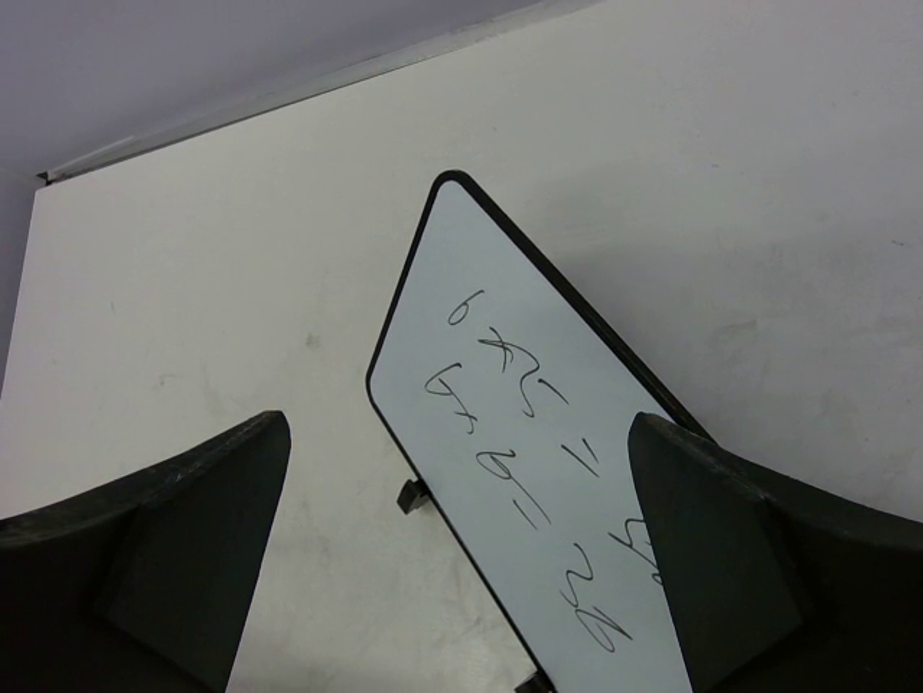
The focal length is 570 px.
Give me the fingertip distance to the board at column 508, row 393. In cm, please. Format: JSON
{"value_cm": 16.8}
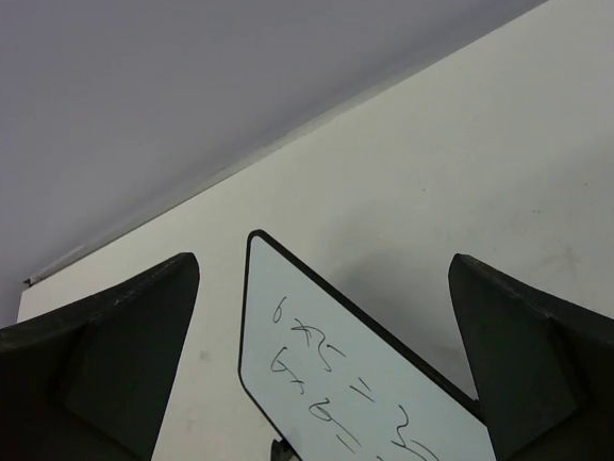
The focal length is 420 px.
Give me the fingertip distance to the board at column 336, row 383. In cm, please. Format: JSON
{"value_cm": 22.9}
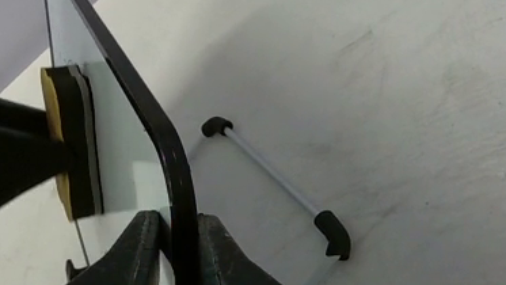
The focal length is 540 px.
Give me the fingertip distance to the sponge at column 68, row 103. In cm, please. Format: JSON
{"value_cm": 10.3}
